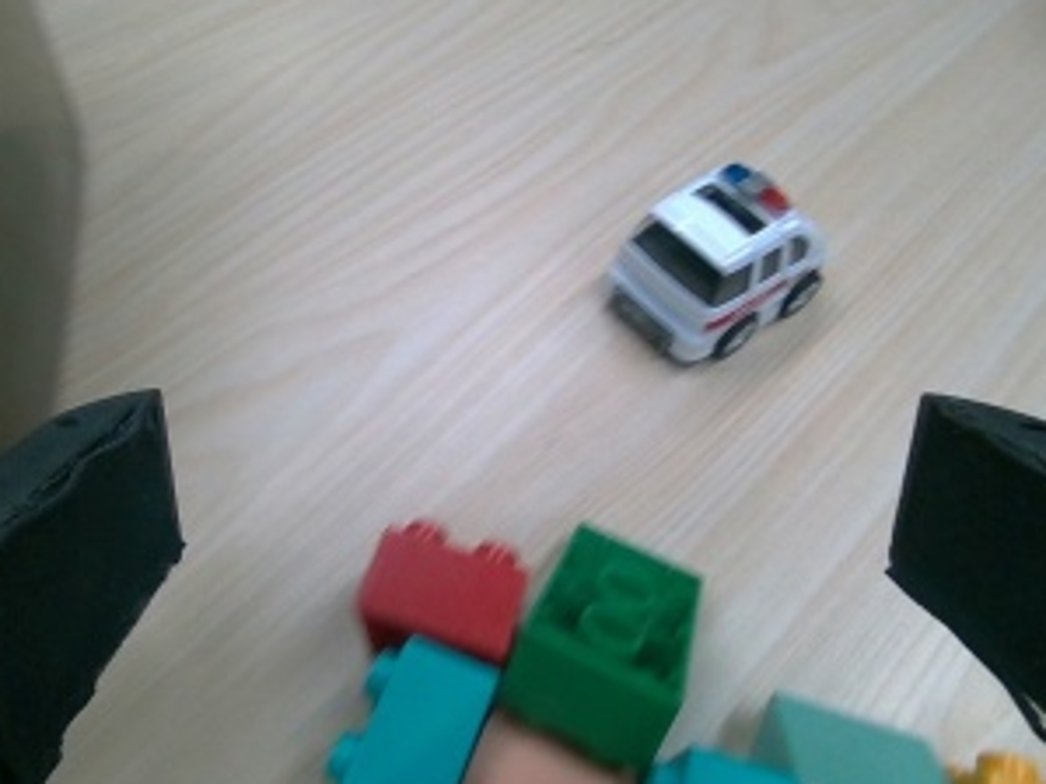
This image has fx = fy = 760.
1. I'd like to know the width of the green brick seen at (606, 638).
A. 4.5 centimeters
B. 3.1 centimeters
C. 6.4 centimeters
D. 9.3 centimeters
B.
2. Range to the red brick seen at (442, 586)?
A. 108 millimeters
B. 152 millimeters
B.
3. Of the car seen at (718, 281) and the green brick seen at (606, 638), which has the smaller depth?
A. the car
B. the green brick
B.
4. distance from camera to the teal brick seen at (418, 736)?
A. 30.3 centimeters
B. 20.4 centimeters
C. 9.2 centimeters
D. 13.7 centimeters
D.
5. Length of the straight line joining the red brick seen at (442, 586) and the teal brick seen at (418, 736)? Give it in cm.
2.8 centimeters
